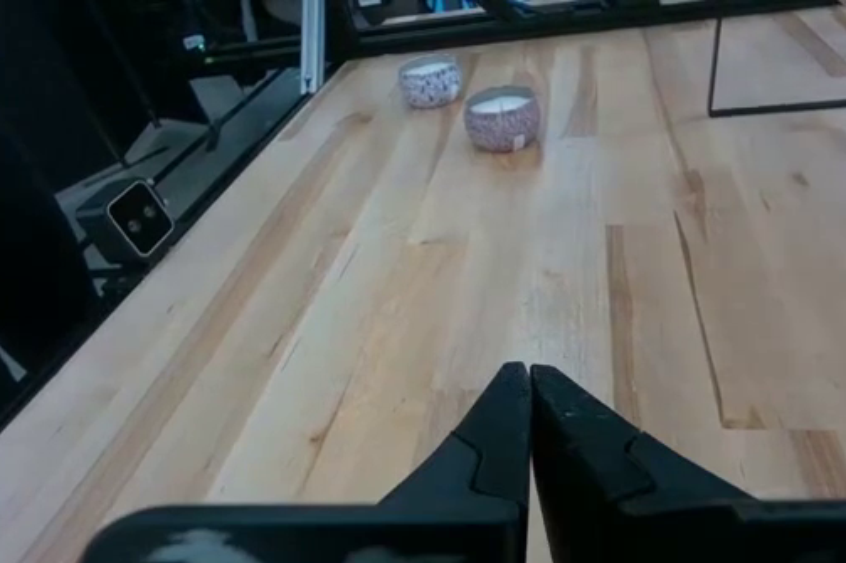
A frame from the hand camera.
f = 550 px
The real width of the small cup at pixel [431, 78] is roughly 62mm.
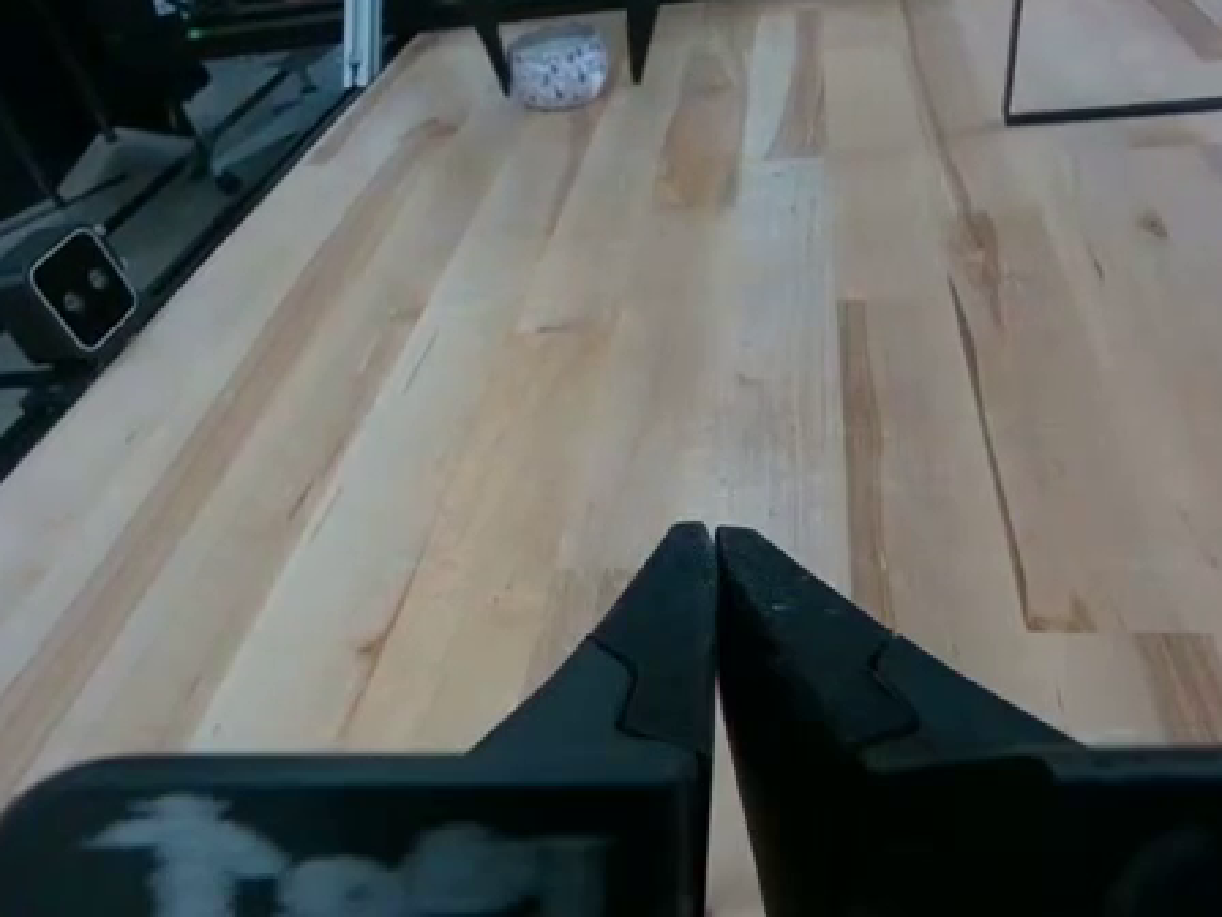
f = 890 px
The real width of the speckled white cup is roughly 56mm.
